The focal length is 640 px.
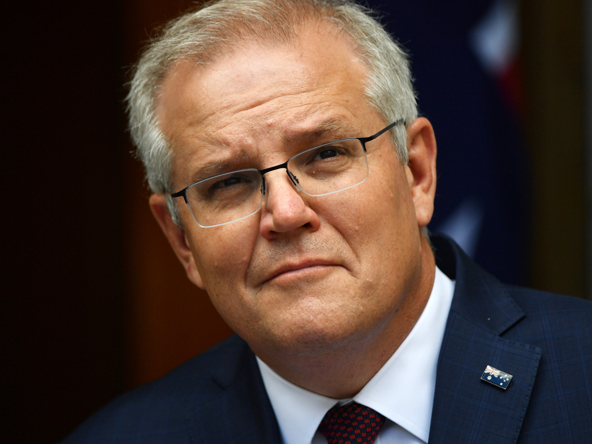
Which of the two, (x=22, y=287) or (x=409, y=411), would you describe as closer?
(x=409, y=411)

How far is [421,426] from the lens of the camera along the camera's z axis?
5.74ft

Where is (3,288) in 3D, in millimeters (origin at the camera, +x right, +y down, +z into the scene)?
(-1174, 268, 2606)

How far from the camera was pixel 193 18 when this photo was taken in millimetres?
2008

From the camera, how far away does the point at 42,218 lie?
277 cm

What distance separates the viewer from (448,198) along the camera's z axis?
3.15 metres

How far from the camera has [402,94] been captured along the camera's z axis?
200 centimetres

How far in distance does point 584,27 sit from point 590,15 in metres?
0.08

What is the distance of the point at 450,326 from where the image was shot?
1853 millimetres

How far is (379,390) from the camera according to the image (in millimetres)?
1806

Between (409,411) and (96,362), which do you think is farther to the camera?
(96,362)

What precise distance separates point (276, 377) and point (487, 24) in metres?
2.16

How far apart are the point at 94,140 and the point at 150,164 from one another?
1.05 metres

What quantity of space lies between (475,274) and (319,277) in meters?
0.65

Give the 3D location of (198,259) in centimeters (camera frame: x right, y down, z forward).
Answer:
(-28, 11, 188)

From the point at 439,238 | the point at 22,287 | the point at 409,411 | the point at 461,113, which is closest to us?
the point at 409,411

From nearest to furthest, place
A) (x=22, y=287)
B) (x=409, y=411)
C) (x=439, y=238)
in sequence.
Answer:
(x=409, y=411) < (x=439, y=238) < (x=22, y=287)

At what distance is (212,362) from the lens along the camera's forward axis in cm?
230

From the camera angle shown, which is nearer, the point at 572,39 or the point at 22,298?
the point at 22,298

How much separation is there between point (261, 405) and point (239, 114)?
0.90 m

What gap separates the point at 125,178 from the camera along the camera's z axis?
313cm

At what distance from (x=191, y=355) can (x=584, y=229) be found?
2110 mm

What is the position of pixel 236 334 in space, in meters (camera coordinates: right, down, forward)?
(-0.23, 0.43, 2.47)
